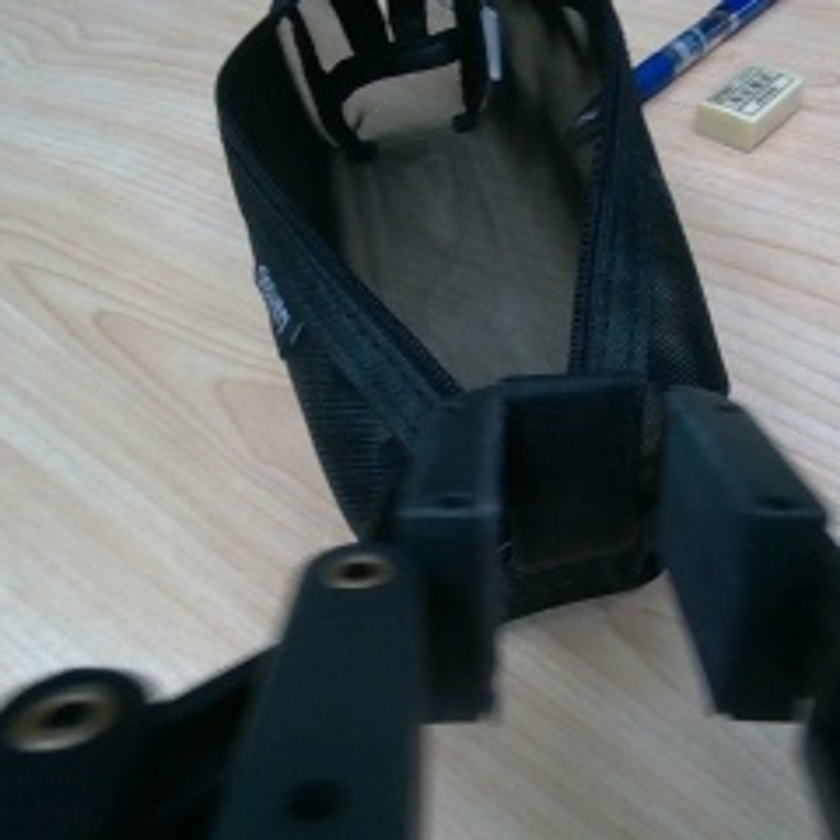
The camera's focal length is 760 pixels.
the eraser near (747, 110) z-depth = 251 mm
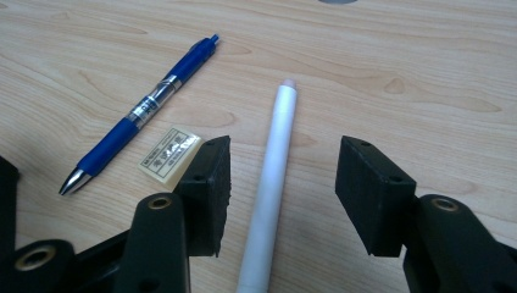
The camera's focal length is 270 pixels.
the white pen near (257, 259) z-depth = 115 mm
